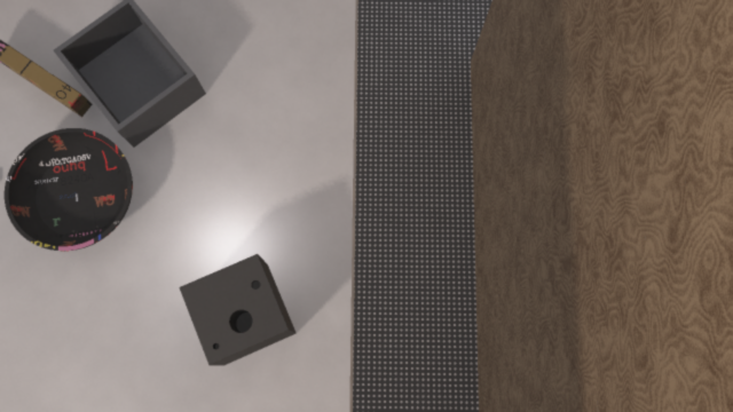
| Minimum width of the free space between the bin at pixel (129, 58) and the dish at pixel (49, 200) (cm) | 0.8 |
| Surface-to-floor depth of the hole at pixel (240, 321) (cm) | 2.9 |
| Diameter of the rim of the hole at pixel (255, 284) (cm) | 0.7 |
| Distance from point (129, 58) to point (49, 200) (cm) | 13.5 |
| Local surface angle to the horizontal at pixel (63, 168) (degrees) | 0 |
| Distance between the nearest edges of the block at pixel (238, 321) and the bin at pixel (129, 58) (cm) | 13.5 |
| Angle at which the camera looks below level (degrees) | 77 |
